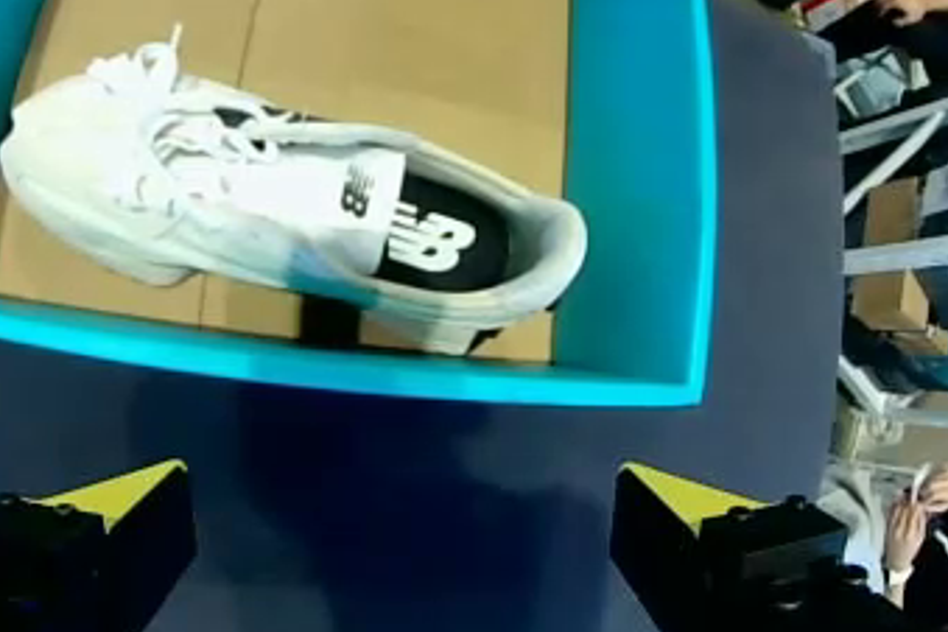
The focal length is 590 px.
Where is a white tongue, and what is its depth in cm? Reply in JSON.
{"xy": [339, 194], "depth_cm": 23.5}
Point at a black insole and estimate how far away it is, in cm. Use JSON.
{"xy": [451, 236], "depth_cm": 29.7}
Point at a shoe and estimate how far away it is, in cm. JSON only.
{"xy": [158, 171], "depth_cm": 22.7}
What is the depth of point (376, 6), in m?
0.35
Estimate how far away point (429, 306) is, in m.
0.24
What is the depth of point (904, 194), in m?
0.88
